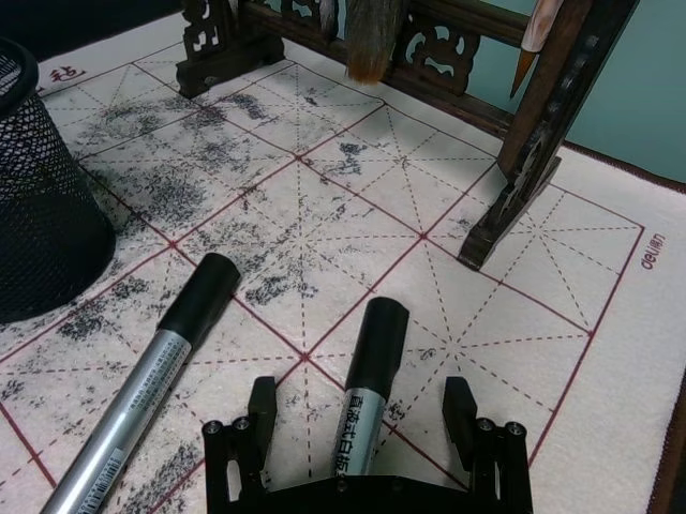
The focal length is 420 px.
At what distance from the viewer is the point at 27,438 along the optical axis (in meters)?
0.163

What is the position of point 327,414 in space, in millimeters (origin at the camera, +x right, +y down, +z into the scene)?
(-6, 65, 174)

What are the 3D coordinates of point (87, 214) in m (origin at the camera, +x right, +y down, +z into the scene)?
(-0.122, -0.021, 0.202)

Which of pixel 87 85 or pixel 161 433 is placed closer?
pixel 161 433

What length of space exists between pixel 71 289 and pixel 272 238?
0.332 feet

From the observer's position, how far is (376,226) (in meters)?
0.244

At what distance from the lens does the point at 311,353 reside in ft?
0.628

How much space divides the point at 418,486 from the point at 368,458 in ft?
0.166

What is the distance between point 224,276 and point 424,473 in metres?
0.121

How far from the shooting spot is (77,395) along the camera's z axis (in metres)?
0.174

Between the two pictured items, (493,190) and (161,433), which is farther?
(493,190)

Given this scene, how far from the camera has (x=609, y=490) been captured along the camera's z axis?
0.521 feet

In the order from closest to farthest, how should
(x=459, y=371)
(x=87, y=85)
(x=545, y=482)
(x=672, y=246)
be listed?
(x=545, y=482)
(x=459, y=371)
(x=672, y=246)
(x=87, y=85)

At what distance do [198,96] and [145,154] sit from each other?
0.077 m

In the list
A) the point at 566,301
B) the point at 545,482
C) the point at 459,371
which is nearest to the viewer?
the point at 545,482

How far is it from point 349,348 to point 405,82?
6.05 inches

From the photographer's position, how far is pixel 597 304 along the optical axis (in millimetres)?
215

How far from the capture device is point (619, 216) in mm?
259

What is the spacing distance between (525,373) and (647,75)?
0.211 m

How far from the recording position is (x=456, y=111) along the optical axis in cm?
23.1

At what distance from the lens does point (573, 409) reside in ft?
0.587

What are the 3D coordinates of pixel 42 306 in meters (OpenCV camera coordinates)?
(-0.139, 0.023, 0.195)

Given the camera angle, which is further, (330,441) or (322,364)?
(322,364)
